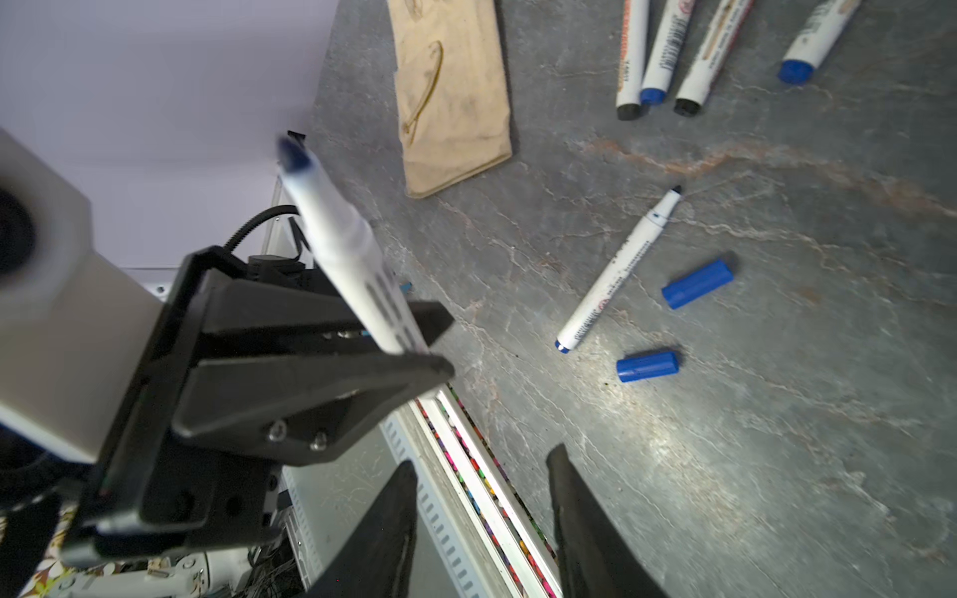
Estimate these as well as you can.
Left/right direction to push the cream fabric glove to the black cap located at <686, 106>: right.
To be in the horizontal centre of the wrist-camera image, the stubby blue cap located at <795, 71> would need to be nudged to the left.
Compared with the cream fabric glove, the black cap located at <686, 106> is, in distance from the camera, closer.
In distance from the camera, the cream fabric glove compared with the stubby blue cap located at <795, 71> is farther.
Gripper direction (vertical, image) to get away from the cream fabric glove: down.
